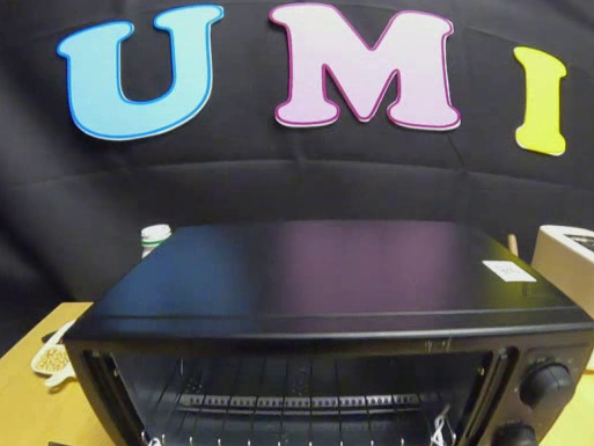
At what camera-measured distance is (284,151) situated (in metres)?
0.693

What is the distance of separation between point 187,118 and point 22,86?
398 millimetres

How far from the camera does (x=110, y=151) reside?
2.161 ft

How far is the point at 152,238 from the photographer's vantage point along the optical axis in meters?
0.482

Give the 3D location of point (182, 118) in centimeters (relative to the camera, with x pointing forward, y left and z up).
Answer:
(66.2, 20.6, 23.1)

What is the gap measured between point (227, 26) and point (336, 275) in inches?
24.79

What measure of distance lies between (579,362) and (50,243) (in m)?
0.845

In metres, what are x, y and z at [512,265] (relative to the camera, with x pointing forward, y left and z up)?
(0.270, -0.173, -0.030)

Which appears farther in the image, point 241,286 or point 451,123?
point 451,123

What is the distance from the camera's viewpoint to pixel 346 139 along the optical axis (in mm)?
698

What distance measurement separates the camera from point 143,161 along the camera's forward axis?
671 mm

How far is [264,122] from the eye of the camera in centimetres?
68.0

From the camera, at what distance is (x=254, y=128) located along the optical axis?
680 millimetres

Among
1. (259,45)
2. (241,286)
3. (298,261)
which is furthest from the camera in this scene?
(259,45)

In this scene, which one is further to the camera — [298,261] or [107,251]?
[107,251]

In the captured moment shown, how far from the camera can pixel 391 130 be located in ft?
2.293

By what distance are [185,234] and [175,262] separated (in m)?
0.085

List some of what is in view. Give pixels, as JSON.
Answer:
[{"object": "white-capped container", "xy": [155, 239]}]
